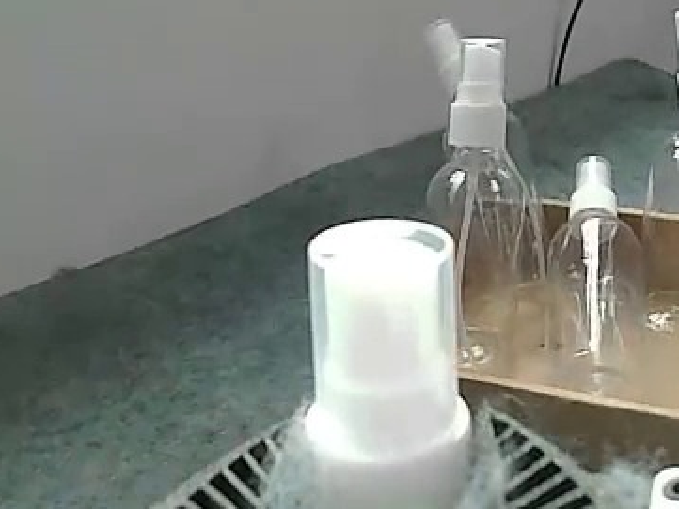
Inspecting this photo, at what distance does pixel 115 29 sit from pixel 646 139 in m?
0.396

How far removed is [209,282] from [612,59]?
1.463 ft

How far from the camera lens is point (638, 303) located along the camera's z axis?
42.2cm

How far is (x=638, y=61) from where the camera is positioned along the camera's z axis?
2.584 ft

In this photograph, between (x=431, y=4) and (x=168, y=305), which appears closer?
(x=168, y=305)

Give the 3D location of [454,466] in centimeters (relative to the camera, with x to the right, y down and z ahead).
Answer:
(1.5, 2.8, 10.9)

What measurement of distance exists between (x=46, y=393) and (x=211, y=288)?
119 mm

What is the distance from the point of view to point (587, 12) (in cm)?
72.3

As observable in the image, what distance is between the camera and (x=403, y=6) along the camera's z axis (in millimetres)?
594

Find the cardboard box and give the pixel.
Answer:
(651, 406)

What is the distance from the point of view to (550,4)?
27.14 inches

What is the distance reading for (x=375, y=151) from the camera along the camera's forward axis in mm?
616

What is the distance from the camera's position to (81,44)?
1.508 ft

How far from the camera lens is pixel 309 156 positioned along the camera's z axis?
1.906 feet

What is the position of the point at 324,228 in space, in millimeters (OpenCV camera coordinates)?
(-10, -17, 566)

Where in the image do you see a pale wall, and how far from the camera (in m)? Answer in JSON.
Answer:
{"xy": [125, 51], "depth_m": 0.476}

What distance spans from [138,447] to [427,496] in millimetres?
301

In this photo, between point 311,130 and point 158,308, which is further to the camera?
point 311,130
